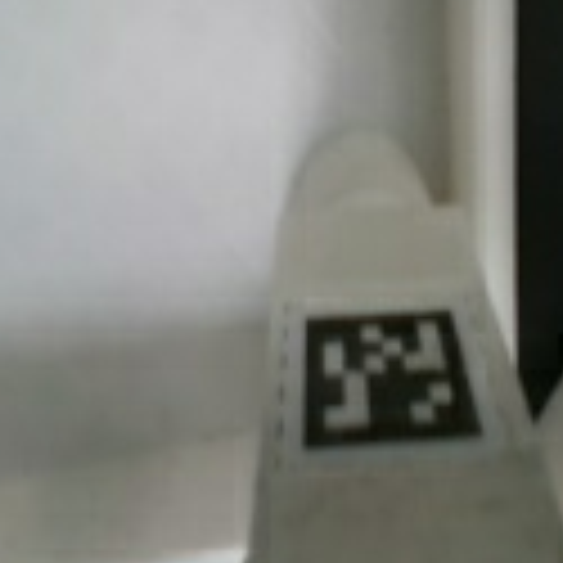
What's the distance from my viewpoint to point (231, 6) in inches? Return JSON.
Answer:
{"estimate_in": 5.4}
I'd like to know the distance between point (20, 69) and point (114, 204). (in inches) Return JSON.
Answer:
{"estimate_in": 0.9}
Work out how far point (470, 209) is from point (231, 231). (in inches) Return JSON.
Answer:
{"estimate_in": 1.9}
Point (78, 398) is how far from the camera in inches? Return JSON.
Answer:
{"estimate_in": 6.1}
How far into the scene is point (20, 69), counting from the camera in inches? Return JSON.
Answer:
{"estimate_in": 5.6}
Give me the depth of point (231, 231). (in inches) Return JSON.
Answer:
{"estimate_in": 5.7}
